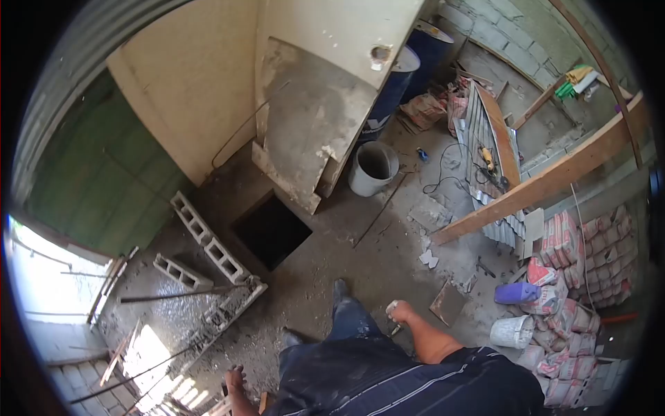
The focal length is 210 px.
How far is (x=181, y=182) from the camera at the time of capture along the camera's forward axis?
1.173m

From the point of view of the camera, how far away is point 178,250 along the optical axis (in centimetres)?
118.6

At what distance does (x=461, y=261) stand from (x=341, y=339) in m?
1.424

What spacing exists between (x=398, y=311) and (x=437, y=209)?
3.335ft

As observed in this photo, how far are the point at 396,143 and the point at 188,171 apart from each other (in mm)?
1701

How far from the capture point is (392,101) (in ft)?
3.526

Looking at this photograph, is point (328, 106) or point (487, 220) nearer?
point (328, 106)

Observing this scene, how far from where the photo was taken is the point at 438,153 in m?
1.701

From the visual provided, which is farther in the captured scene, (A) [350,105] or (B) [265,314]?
(B) [265,314]

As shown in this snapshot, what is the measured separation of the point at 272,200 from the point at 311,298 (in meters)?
0.729

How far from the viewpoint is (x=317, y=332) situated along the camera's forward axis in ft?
3.960

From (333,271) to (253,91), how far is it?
4.158 ft

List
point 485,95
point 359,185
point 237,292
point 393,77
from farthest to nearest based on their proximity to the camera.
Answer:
1. point 485,95
2. point 359,185
3. point 237,292
4. point 393,77

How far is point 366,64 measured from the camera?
630 millimetres

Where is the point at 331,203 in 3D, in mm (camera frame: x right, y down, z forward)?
(-41, -76, 1496)

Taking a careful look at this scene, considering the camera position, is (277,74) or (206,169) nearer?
(277,74)

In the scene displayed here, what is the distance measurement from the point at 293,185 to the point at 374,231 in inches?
25.11

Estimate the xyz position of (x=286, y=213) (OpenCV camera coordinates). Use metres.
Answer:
(-0.352, -0.010, 1.449)

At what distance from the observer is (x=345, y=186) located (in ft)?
4.995

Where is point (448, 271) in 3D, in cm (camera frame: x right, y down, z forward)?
(89.7, 46.0, 150.5)

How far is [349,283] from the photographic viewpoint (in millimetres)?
1336

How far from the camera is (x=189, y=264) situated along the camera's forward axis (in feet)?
3.880

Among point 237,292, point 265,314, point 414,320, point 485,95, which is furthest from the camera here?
point 485,95
